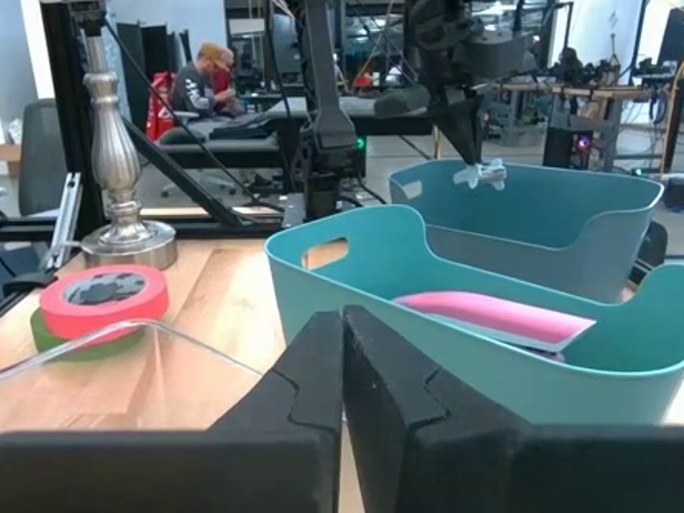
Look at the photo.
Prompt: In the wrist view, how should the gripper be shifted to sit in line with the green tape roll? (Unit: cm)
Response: Left: 24.1 cm and down: 18.9 cm.

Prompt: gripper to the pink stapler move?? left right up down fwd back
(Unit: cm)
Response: Right: 15.4 cm, down: 12.3 cm and forward: 20.8 cm.

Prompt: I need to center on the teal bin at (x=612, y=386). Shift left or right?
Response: Right.

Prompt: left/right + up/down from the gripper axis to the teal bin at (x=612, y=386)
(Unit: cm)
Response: Right: 12.7 cm and down: 7.8 cm.

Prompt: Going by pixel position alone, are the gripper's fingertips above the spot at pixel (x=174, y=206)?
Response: Nope.

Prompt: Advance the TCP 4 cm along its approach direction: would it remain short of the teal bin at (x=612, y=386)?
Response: Yep.

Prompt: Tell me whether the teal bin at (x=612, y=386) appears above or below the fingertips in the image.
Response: Below.

